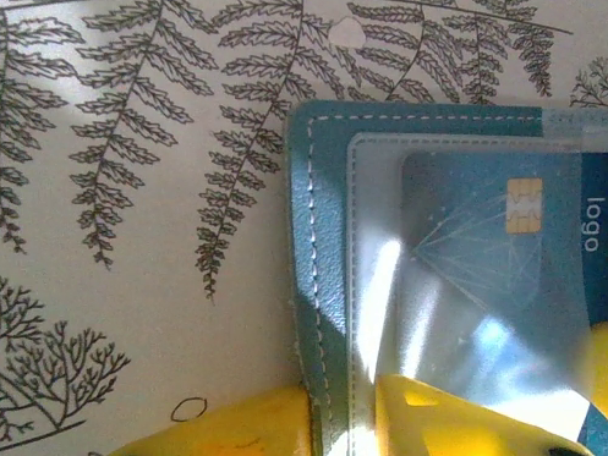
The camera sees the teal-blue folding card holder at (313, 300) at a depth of 8.7 cm.
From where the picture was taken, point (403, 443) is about 6.5 cm away.
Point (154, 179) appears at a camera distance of 8.2 cm.
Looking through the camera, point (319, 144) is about 8.5 cm away.
